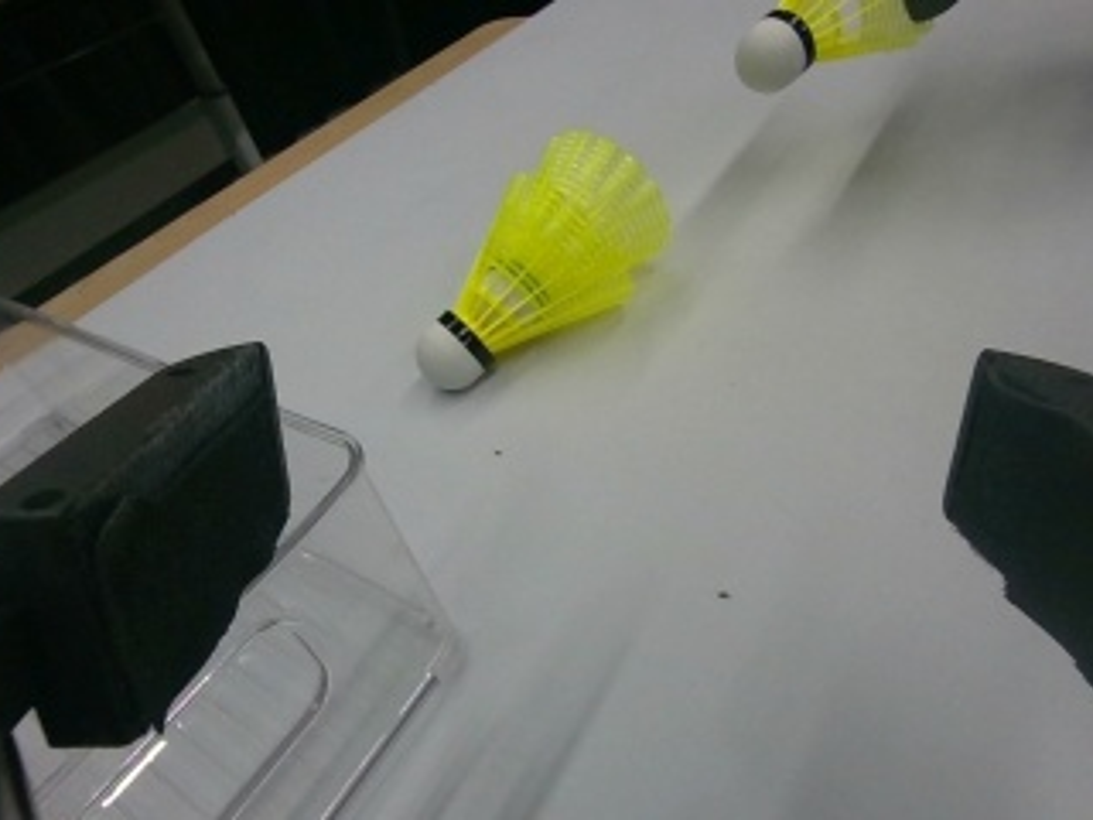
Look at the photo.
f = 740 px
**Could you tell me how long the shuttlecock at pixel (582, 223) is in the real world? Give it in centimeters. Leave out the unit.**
11.1

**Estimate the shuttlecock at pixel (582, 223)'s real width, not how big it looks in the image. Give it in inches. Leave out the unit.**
2.1

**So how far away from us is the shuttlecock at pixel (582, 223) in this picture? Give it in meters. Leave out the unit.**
0.282

